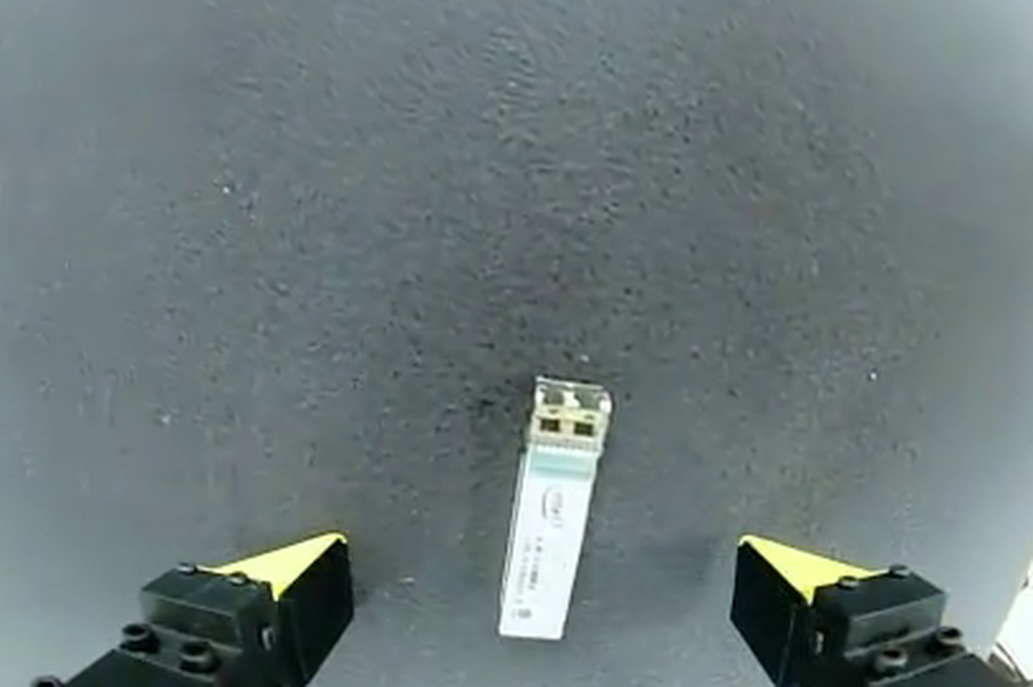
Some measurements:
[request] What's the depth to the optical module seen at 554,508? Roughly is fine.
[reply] 10 centimetres
